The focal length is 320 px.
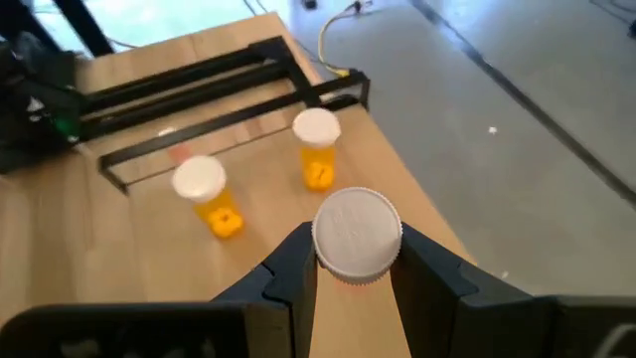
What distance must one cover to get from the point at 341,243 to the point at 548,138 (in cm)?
178.2

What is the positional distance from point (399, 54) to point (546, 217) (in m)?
1.131

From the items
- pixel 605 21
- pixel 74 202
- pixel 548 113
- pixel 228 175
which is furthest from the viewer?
pixel 605 21

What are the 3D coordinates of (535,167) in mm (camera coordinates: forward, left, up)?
(1426, -940, 52)

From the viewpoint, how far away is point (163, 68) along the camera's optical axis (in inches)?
20.48

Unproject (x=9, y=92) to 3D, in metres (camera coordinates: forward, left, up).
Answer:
(0.397, 0.392, 0.107)

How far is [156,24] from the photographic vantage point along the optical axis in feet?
6.591

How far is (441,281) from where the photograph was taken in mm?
65

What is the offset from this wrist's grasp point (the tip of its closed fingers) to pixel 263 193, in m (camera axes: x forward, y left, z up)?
(0.119, 0.054, 0.009)

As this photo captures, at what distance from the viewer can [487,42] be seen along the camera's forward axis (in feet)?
6.221

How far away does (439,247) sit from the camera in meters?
0.083

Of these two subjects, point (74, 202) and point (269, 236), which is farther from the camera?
point (74, 202)

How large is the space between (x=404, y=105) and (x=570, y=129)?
798 millimetres

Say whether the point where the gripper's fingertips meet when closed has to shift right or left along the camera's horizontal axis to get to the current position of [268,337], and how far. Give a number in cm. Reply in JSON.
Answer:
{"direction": "left", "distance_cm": 1.9}

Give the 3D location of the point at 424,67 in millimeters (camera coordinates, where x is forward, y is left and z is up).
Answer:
(1785, -558, 624)

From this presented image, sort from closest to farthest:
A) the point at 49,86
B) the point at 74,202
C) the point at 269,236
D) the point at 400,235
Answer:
the point at 400,235, the point at 269,236, the point at 74,202, the point at 49,86

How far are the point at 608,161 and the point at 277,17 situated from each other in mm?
1629

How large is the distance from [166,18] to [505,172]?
2161 mm

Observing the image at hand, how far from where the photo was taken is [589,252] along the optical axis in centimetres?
122.4

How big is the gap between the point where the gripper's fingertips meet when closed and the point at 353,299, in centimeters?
9.7

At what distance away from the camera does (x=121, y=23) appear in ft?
6.599

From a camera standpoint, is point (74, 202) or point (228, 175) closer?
point (228, 175)

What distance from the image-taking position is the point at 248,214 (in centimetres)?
22.1

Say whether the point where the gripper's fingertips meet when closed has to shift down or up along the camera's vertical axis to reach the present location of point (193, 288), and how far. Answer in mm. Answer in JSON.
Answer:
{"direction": "down", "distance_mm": 49}

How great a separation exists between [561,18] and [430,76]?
1075 millimetres

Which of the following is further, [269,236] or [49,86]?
[49,86]

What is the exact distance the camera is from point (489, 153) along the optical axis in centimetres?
146.7
